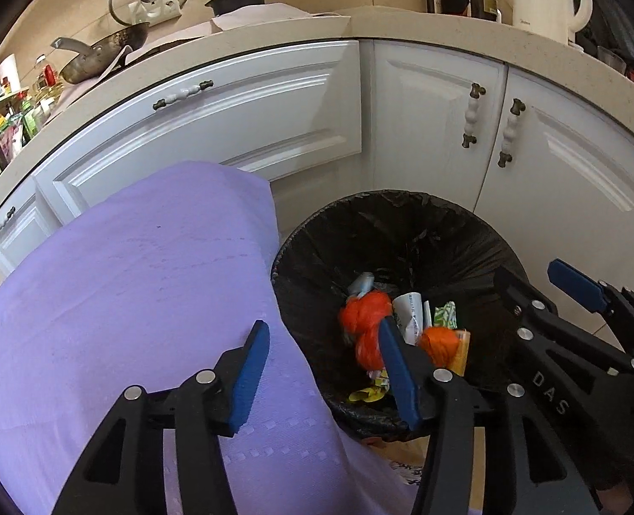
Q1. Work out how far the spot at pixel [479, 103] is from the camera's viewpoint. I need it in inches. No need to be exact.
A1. I'd estimate 12 in.

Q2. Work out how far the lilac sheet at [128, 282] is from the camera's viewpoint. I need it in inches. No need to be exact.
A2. I'd estimate 6 in.

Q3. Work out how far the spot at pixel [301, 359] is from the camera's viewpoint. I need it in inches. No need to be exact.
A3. I'd estimate 5 in.

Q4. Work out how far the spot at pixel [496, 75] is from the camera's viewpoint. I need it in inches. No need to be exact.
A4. I'd estimate 9 in.

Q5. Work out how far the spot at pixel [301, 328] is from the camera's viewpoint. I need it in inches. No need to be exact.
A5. I'd estimate 9 in.

